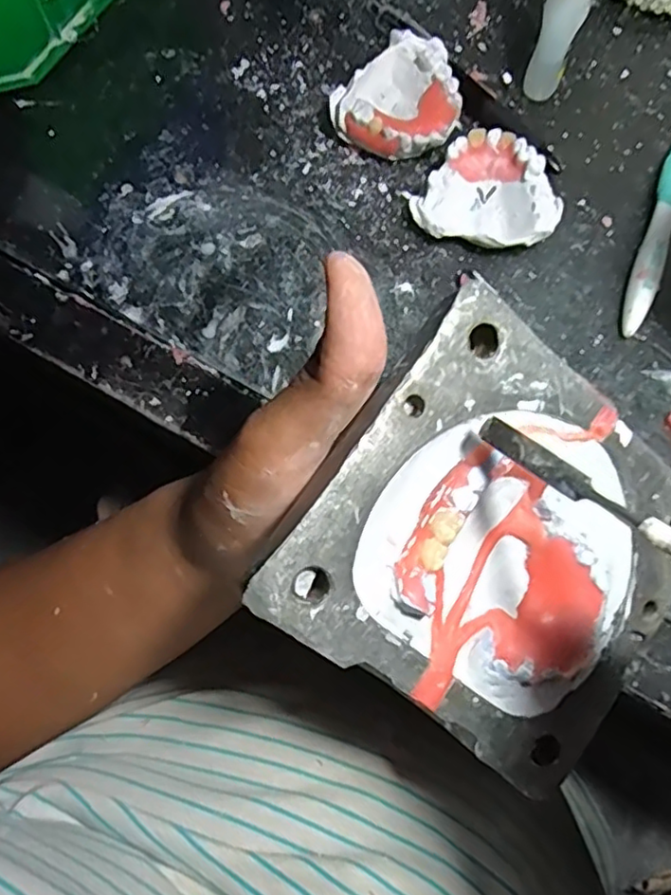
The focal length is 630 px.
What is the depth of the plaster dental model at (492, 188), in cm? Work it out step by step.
Opposite edges: (403, 196), (560, 197)
Actual size ~ 7.5 cm
Size in the image = sqrt((560 - 403)**2 + (197 - 196)**2) = 157 px
Distance from the camera = focal length * actual size / size in the image = 630 * 7.5 / 157 = 30.1 cm
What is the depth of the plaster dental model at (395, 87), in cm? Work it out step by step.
Opposite edges: (329, 98), (462, 99)
Actual size ~ 6.8 cm
Size in the image = sqrt((462 - 329)**2 + (99 - 98)**2) = 133 px
Distance from the camera = focal length * actual size / size in the image = 630 * 6.8 / 133 = 32.2 cm
